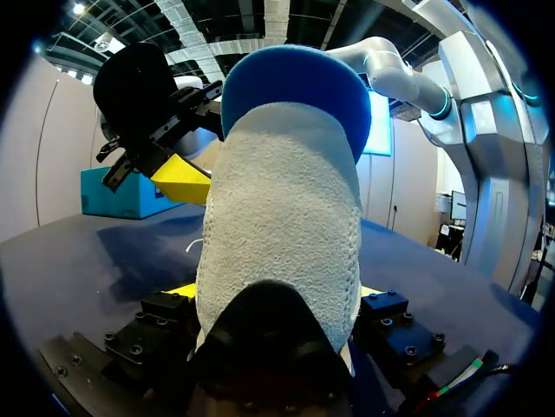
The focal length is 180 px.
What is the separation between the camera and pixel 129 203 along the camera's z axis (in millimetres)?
353

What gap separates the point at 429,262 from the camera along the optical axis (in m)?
0.21

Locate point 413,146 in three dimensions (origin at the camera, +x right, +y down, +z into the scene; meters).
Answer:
(1.929, -0.931, 1.919)

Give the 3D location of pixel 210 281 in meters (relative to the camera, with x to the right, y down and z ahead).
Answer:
(-0.025, 0.026, 0.064)

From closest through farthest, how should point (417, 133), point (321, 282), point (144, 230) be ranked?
point (321, 282)
point (144, 230)
point (417, 133)

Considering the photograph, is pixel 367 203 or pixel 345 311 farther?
pixel 367 203

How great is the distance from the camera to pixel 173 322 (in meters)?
0.06

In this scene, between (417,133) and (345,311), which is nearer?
(345,311)

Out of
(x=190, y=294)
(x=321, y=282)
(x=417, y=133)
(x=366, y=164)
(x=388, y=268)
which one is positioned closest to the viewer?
(x=321, y=282)

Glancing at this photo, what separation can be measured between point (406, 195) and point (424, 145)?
2.772 ft

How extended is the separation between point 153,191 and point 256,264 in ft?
1.62

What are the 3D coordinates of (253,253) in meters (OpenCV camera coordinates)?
(-0.008, 0.014, 0.062)

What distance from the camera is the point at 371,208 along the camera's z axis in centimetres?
214.9

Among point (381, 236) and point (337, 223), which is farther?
point (381, 236)

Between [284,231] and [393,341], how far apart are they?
6.5 centimetres

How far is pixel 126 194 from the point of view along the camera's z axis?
348mm

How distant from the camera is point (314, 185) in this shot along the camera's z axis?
67 mm

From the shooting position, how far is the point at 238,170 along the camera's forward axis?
0.06m

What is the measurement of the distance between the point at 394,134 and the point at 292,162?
2.69 metres

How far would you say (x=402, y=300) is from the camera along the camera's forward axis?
7.3 cm

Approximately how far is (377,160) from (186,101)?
2.45m

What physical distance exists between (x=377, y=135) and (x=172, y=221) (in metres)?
1.72

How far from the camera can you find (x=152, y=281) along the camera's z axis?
0.483ft
